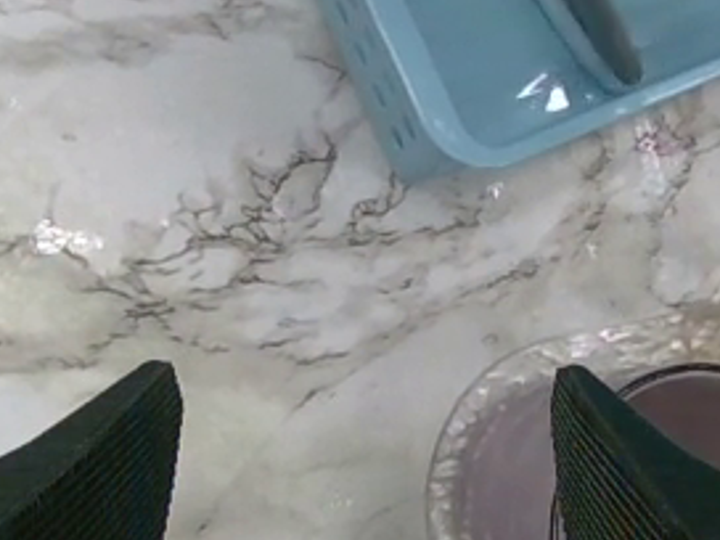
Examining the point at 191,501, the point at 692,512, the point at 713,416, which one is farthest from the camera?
the point at 191,501

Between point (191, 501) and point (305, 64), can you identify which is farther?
point (305, 64)

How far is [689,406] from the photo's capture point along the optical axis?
0.300 meters

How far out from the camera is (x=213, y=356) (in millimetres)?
337

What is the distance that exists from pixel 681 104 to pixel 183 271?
19.7 centimetres

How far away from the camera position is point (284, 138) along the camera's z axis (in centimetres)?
35.1

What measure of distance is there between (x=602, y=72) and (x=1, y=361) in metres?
0.230

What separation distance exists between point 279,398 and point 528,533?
101mm

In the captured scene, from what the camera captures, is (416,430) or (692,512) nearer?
(692,512)

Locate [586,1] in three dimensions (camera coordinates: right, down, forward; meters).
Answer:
(0.084, -0.100, 0.379)

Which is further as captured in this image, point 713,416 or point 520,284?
point 520,284

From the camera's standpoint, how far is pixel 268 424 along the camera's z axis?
13.37 inches

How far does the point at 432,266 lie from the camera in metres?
0.358

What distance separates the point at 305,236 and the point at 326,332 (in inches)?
1.28

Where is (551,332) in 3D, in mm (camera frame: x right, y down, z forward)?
(68, 22, 367)

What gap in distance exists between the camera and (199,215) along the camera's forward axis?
34.1 cm

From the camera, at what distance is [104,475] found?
11.4 cm

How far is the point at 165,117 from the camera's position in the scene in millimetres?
342

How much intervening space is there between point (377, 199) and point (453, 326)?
0.051 meters

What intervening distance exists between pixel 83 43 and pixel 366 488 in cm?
17.2

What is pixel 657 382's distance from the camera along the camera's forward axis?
27.5cm

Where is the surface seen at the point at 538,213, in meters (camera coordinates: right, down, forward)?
(0.064, -0.020, 0.371)

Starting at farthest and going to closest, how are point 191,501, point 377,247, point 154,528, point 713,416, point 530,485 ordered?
point 377,247, point 191,501, point 713,416, point 530,485, point 154,528
